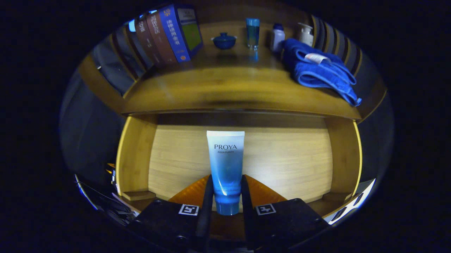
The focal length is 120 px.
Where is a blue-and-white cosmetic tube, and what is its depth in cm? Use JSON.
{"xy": [225, 165], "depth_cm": 12.3}
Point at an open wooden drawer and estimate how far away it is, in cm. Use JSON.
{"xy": [134, 158], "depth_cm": 18.9}
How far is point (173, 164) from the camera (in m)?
0.244
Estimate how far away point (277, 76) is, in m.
0.173
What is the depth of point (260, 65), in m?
0.194
